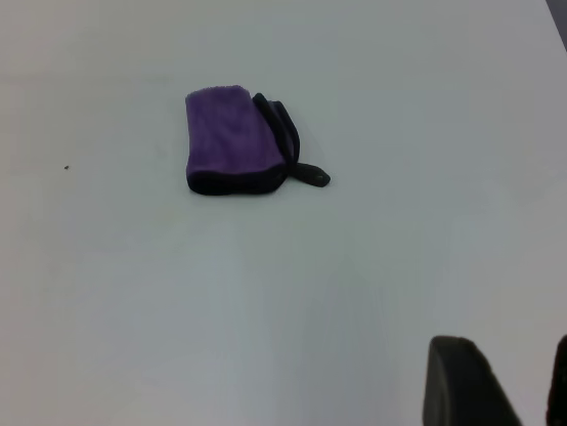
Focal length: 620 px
Question: Say the depth of pixel (463, 247). Report lengths in centimetres. No need to be exact.
Answer: 55 centimetres.

Question: From where this photo was taken, how far away is pixel (271, 247)? Report lengths in centimetres. No need to be exact.
Answer: 55 centimetres.

Question: Ranking pixel (415, 36) and pixel (104, 418) by distance from the camera, which comes out farther?
Answer: Pixel (415, 36).

